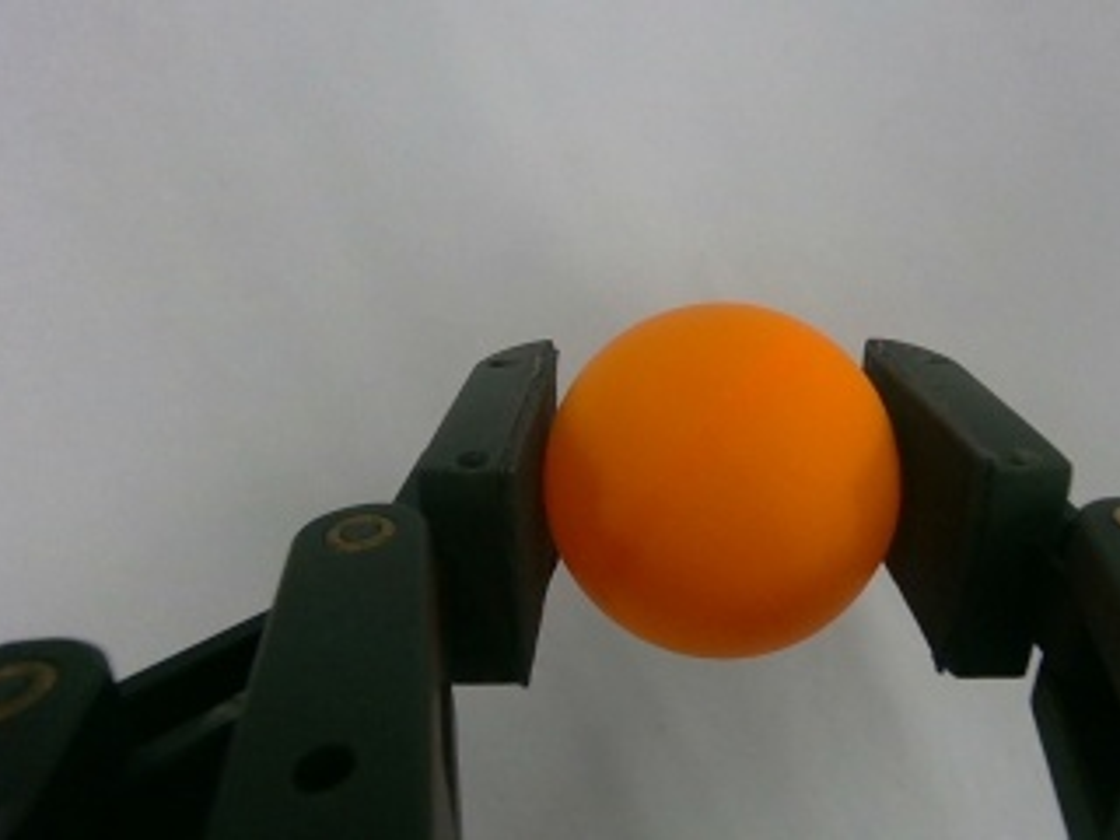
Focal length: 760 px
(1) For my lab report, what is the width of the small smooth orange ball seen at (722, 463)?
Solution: 4.2 centimeters
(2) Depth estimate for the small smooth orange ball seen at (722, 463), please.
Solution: 8.4 centimeters
